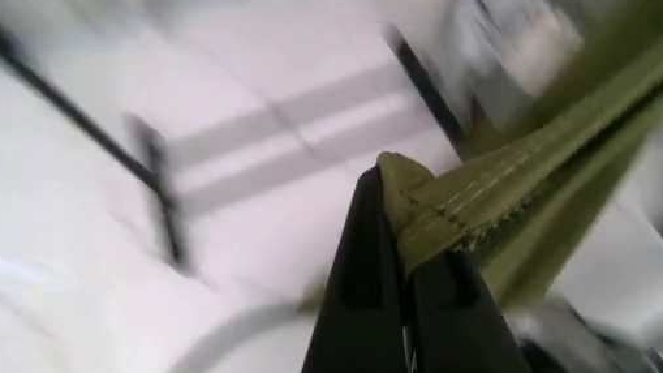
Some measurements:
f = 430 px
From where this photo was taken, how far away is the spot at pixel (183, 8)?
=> 1293 mm
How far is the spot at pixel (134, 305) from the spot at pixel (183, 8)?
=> 871 mm
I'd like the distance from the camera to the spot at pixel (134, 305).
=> 934 mm
